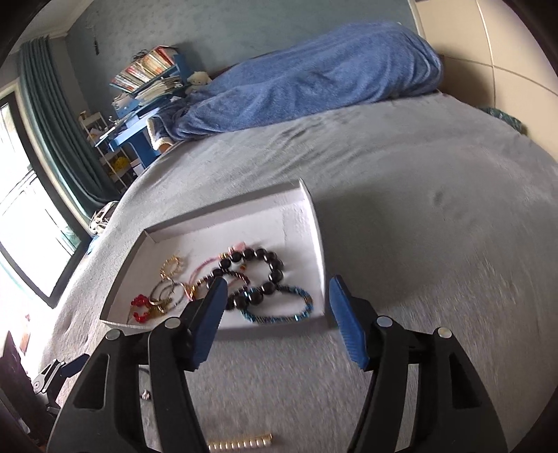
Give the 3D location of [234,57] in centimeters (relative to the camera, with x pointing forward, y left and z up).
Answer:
(122.1, 31.7, 129.5)

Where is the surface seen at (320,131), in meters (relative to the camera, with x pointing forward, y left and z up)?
(0.511, -0.114, 0.253)

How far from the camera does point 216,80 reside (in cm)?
100.9

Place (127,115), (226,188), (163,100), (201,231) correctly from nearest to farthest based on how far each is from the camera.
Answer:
(201,231)
(226,188)
(163,100)
(127,115)

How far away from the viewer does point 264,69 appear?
84.7cm

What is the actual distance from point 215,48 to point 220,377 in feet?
6.127

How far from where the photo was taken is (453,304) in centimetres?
12.8

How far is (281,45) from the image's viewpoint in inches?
44.98

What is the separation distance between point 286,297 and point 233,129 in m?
0.845

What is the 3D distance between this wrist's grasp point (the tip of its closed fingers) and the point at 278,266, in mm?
85

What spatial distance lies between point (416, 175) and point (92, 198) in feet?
7.113

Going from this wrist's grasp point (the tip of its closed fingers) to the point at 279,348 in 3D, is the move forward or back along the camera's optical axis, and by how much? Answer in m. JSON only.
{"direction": "forward", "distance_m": 0.032}

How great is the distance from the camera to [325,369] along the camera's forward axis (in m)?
0.136

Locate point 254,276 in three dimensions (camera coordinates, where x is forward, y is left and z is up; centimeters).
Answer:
(22.7, 2.4, -5.2)

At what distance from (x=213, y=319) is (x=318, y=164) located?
34.9 centimetres

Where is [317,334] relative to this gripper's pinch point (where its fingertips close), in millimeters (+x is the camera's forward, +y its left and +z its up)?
(32, -33, -51)

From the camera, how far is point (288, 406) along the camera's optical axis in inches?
4.74

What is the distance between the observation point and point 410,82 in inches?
21.21

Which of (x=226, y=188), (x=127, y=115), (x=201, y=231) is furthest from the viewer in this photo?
(x=127, y=115)

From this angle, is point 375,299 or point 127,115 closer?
point 375,299

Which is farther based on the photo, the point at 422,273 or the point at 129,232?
the point at 129,232

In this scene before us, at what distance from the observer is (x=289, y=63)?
30.87 inches

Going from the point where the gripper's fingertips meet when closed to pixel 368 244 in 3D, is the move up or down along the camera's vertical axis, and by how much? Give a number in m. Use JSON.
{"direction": "up", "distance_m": 0.020}

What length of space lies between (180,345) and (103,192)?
7.201ft

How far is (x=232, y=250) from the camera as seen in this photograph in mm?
260

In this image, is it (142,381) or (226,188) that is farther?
(226,188)

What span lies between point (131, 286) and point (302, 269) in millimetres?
264
